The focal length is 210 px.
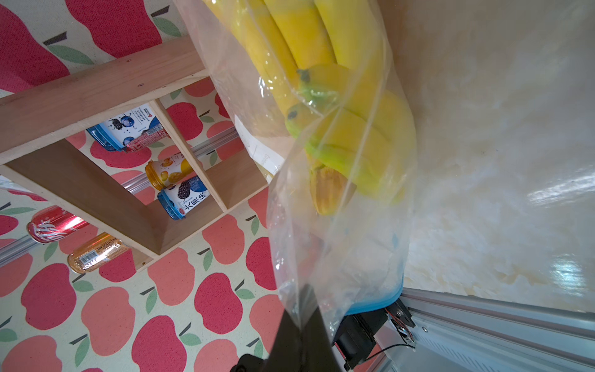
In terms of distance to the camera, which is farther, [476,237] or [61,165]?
[61,165]

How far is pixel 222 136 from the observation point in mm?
921

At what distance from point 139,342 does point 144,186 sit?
0.508m

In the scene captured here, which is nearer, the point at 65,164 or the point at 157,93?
the point at 157,93

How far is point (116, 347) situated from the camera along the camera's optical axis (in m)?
0.655

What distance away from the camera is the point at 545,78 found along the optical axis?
0.120 m

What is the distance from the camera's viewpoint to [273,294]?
77.2 centimetres

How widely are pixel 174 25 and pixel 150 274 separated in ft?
2.437

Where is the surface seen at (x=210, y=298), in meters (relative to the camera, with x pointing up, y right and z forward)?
(-0.395, -0.316, 0.740)

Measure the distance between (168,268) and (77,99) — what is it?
0.586 m

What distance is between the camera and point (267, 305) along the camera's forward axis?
75.7 centimetres

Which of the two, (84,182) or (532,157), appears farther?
(84,182)

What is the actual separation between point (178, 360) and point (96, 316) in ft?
0.983

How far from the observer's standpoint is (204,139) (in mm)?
899

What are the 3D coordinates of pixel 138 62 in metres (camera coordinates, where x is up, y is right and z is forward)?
(0.232, -0.341, 0.442)

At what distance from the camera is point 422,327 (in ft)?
1.289

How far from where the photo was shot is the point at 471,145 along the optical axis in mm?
170

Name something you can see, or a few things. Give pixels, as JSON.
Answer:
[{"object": "yellow banana", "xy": [337, 128]}]
